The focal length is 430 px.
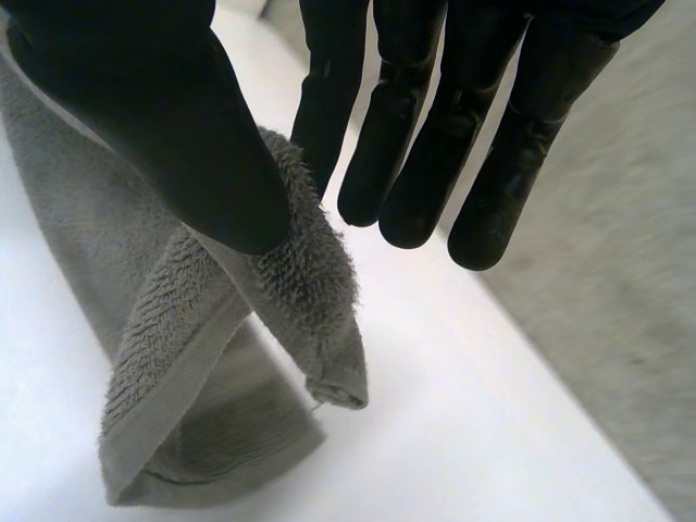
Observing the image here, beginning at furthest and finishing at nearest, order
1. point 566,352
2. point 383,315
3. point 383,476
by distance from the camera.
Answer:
point 566,352, point 383,315, point 383,476

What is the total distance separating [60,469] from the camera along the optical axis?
247mm

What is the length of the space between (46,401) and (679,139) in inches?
27.31

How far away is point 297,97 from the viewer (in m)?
0.801

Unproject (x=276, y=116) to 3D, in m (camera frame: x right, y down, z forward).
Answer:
(-0.111, -0.231, 0.703)

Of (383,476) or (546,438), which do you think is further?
(546,438)

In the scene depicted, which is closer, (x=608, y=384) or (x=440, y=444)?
(x=440, y=444)

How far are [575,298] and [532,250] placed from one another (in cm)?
9.2

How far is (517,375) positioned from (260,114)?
0.549 meters

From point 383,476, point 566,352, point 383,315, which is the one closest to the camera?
point 383,476

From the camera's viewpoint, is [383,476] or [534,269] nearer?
[383,476]

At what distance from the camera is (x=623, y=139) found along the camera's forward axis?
0.560 metres

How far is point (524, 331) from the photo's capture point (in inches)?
26.64

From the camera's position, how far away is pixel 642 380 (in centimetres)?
58.1

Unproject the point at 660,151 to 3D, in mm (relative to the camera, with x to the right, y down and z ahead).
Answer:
(400, -134, 536)

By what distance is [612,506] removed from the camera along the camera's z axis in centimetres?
51.4

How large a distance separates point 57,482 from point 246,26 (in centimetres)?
88.1

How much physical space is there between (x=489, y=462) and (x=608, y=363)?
0.286 metres

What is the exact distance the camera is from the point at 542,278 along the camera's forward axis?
0.651 metres

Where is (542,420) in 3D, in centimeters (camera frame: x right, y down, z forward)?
(25.6, 21.1, 55.1)

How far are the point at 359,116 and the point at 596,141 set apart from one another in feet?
1.382

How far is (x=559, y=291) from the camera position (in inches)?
25.06

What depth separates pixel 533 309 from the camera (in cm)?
66.5
